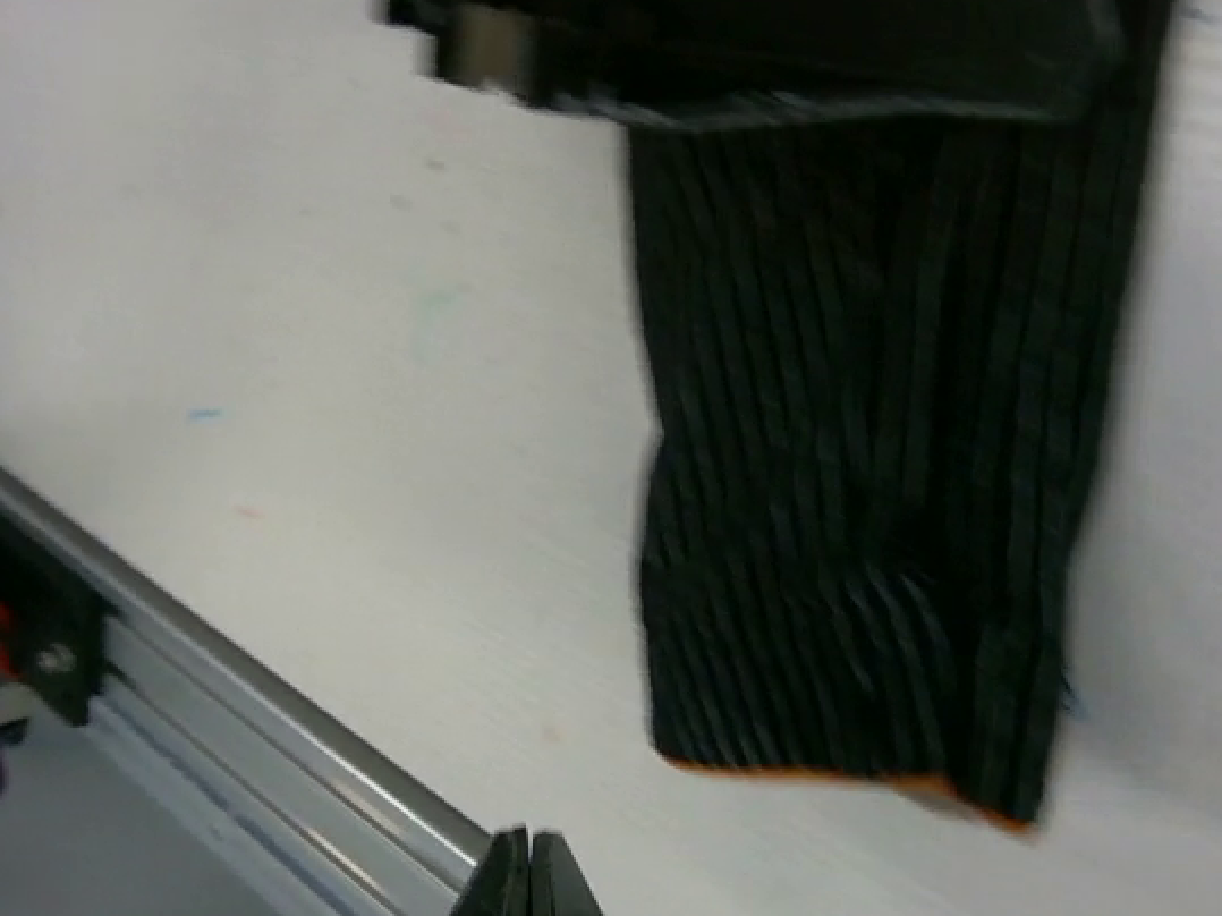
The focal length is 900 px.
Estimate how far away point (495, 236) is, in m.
0.213
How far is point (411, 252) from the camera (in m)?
0.230
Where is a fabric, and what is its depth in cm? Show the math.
Position in the image: (883, 300)
Endpoints: (639, 284), (1109, 360)
Span in pixels = √((1109 − 639)² + (360 − 284)²) = 476 px
Actual span ≈ 8.7 cm
Distance = focal length × actual span ÷ span in pixels = 900 × 8.7 ÷ 476 = 16.4 cm
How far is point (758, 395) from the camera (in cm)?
18.0
